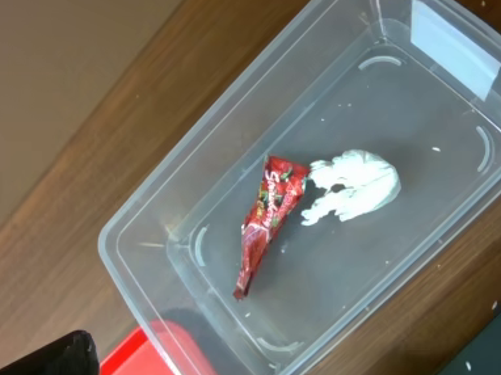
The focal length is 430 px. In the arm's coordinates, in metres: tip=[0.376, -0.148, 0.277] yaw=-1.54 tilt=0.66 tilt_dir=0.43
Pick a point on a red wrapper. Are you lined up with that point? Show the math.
Red wrapper: pixel (285, 173)
Spot straight below the gripper: (398, 293)
Offset right in the picture: about -0.095 m
Offset up in the picture: about 0.105 m
Picture right, in the arm's axes = (cos(yaw), sin(yaw)) = (cos(-1.54), sin(-1.54)) = (0.031, -1.000)
Picture up, in the arm's axes = (-sin(yaw), cos(yaw)) = (1.000, 0.031)
Move = offset right * picture right + offset up * picture up = -0.095 * (0.031, -1.000) + 0.105 * (1.000, 0.031) = (0.102, 0.098) m
New position = tip + move = (0.376, -0.148) + (0.102, 0.098) = (0.478, -0.050) m
Length of the move = sqrt(0.102^2 + 0.098^2) = 0.141 m
Lined up (within 0.02 m)? 0.141 >= 0.02, so no
